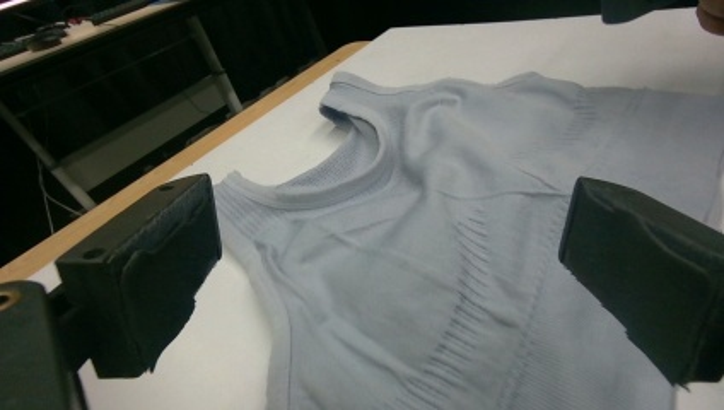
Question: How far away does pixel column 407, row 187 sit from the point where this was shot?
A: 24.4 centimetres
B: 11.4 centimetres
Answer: A

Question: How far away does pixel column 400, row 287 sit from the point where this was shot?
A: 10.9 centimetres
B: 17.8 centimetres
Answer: B

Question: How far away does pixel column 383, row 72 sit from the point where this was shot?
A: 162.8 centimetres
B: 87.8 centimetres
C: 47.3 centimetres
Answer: C

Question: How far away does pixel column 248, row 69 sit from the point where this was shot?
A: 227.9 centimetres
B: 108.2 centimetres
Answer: A

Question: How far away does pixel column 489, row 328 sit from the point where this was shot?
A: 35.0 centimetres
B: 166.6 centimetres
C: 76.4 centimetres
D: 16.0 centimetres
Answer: D

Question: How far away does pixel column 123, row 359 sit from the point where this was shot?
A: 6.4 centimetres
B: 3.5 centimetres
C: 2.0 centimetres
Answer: A

